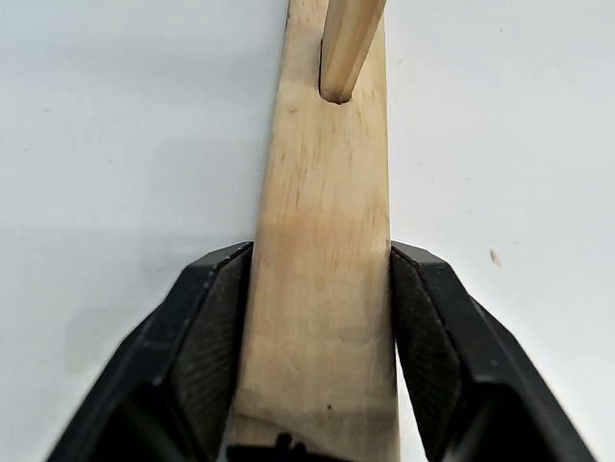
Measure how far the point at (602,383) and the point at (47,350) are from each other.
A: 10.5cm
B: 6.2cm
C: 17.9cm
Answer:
C
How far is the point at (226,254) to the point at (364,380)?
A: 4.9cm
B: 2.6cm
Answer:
A
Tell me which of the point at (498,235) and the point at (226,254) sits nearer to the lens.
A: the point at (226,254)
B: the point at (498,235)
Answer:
A
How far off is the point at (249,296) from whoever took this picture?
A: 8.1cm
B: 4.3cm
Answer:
A
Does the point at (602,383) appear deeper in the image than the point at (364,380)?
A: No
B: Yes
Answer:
B
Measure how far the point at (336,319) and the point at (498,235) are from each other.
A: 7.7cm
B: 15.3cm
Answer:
A
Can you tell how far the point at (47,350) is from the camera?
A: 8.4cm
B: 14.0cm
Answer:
A
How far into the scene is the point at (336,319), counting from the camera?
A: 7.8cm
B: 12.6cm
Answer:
A
